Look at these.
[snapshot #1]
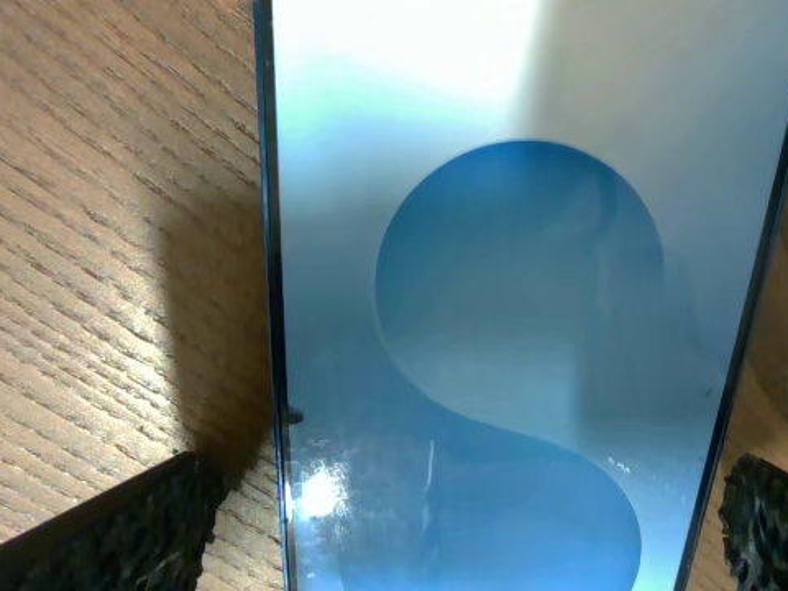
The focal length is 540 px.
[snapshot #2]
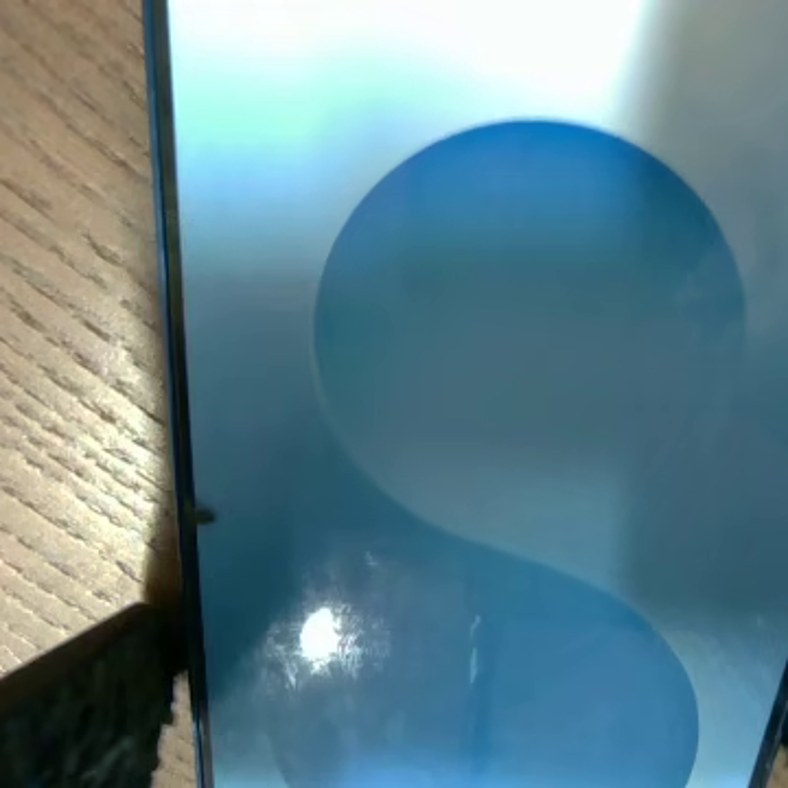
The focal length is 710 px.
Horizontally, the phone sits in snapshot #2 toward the right.
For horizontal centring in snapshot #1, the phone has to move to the left.
